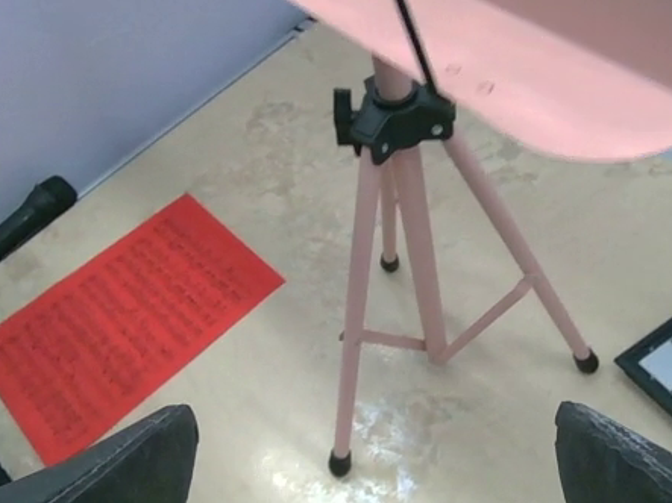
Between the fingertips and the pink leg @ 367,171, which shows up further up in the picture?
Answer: the pink leg @ 367,171
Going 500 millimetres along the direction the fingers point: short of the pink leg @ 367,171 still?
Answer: no
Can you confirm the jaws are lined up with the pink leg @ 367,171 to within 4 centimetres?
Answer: no
